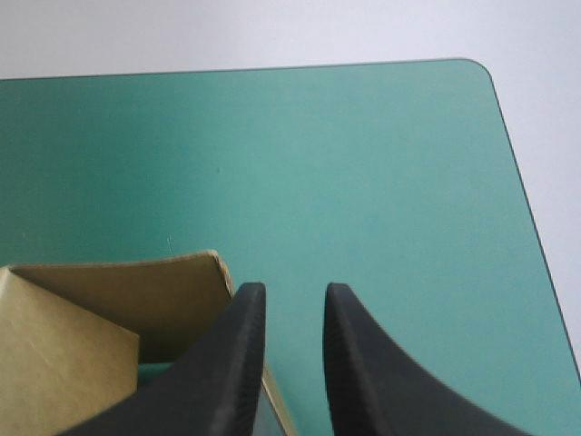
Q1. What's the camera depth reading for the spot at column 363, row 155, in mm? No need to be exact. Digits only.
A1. 460

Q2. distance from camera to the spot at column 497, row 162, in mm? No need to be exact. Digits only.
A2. 451

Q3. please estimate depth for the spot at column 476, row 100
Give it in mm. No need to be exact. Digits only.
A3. 487

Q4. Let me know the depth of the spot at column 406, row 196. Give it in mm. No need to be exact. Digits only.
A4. 437

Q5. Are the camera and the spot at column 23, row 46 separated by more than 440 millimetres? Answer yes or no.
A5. yes

